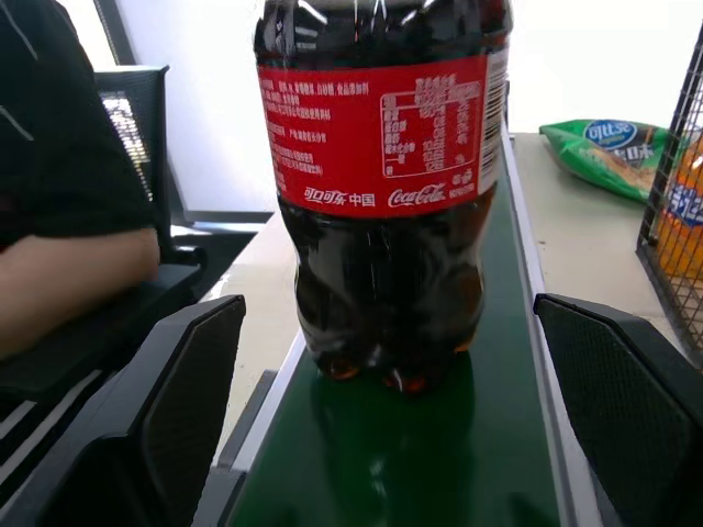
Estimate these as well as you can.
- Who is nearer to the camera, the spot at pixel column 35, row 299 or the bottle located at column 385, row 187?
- It's the bottle located at column 385, row 187.
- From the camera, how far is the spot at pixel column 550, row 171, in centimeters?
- About 43.5 centimeters.
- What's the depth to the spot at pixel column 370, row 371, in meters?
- It's 0.144 meters away.
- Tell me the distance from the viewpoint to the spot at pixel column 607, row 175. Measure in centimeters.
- The depth is 36.4 centimeters.
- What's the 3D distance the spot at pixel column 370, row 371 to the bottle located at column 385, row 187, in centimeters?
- It's about 6.8 centimeters.
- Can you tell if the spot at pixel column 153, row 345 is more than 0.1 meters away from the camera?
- no
